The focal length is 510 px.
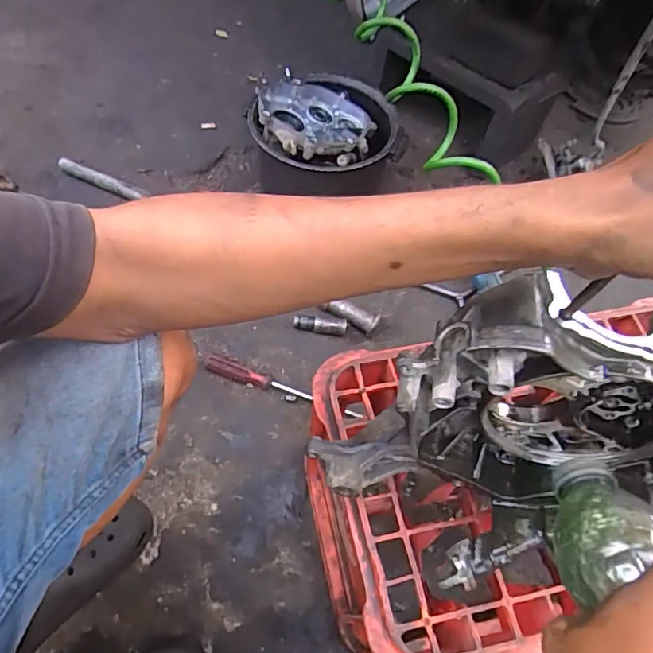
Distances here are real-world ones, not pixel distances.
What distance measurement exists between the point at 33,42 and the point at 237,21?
0.462 m

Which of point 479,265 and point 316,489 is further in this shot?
point 316,489

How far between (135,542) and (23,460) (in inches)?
12.93

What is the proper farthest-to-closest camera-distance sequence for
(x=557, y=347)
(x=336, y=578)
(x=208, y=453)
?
(x=208, y=453) → (x=336, y=578) → (x=557, y=347)

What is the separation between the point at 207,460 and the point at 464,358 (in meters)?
0.459

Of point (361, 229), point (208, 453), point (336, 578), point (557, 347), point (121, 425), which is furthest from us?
point (208, 453)

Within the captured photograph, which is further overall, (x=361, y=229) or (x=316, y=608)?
(x=316, y=608)

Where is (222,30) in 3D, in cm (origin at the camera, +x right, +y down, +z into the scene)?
(-23.7, -66.6, 118.2)

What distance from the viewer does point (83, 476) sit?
12.96 inches

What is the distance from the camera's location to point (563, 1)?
0.760 meters

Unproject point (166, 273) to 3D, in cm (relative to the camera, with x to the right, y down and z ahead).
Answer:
(-8.7, -2.8, 27.4)

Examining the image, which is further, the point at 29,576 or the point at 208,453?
the point at 208,453

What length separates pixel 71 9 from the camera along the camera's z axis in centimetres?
127.2

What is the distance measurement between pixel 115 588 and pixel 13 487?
349mm

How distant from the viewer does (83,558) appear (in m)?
0.555

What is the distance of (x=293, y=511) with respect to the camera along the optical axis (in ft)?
2.119

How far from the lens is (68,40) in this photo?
3.899ft

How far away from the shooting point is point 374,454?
35.6cm

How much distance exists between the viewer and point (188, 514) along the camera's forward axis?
0.638 meters

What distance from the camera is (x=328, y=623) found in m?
0.586

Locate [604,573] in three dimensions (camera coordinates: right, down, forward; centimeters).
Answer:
(12.9, 11.5, 23.6)

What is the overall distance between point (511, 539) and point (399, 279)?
232 mm

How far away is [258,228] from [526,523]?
0.950 feet
